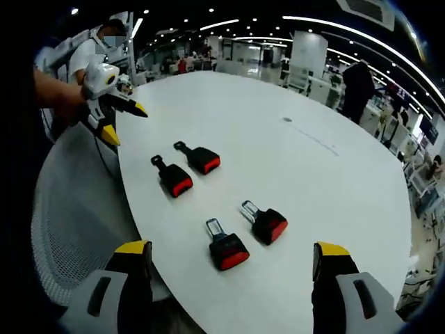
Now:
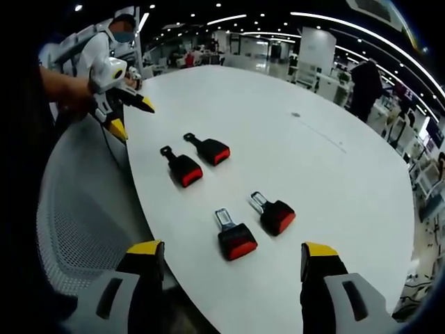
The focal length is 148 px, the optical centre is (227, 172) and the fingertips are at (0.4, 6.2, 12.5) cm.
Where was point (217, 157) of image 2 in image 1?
[207, 166]
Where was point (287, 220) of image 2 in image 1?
[279, 228]
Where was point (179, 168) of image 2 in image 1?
[169, 177]
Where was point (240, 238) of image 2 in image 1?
[231, 248]
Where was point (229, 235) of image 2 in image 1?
[221, 245]
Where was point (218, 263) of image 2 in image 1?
[210, 273]
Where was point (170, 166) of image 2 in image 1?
[161, 176]
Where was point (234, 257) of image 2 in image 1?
[226, 267]
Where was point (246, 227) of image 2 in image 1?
[237, 237]
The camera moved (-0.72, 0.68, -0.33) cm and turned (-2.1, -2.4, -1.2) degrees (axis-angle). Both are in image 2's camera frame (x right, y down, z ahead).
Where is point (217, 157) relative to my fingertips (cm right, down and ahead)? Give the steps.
Same point in image 1: (207, 166)
Lens distortion: small
With the camera's turn undone = (207, 166) rotated by (2.1, 2.4, 1.2) degrees = (213, 160)
Disparity in x = 213 - 217 = -4 px, too small to triangulate
Estimated depth ~ 32.0 cm
Right of the camera = (x - centre x) * depth / focal length = (217 - 227) * 32.0 / 148 = -2.2 cm
Down from the camera = (y - centre y) * depth / focal length = (157 - 172) * 32.0 / 148 = -3.2 cm
Offset = (right, down, depth) - fingertips = (-2.2, -3.2, 32.0) - (0.4, 6.2, 12.5) = (-2.6, -9.4, 19.5) cm
Would the fingertips close on that exact spot? no
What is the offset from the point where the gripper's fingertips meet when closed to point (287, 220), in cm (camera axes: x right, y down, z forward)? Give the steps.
Same point in image 1: (279, 228)
Lens distortion: small
With the camera's turn undone = (279, 228) rotated by (2.1, 2.4, 1.2) degrees = (284, 224)
Disparity in y = 224 - 220 = 4 px, too small to triangulate
Estimated depth ~ 22.0 cm
Right of the camera ~ 9.9 cm
Down from the camera ~ 7.9 cm
Offset = (right, down, depth) - fingertips = (9.9, 7.9, 22.0) - (0.4, 6.2, 12.5) = (9.5, 1.7, 9.5) cm
Would the fingertips close on that exact spot? no
